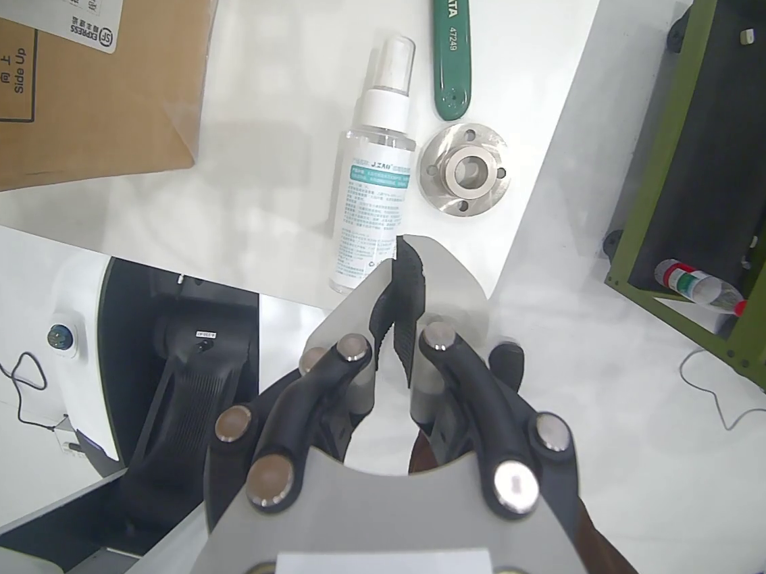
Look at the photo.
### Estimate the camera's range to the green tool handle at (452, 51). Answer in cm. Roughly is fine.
about 18 centimetres

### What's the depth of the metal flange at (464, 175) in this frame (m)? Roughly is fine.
about 0.20 metres

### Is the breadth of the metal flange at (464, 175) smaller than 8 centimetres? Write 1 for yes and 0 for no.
1

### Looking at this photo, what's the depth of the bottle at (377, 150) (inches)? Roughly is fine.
about 7 inches

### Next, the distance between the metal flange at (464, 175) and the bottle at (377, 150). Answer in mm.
about 56 millimetres

